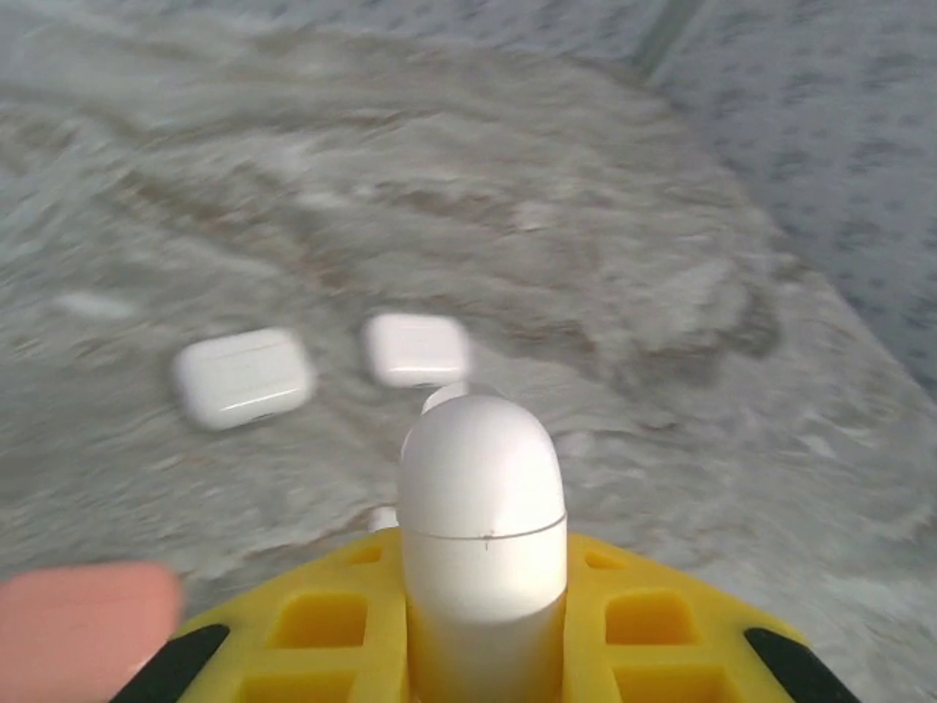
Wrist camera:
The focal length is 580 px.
Input: Looking at the picture, what's the actual width of the white case seen at (x=249, y=377)? (in centimetres) Tell me briefly.
Output: Close to 4.2 centimetres.
Input: Length of the white case seen at (x=249, y=377) (longest side)? (in centimetres) Tell me briefly.
Output: Around 5.9 centimetres, longest side.
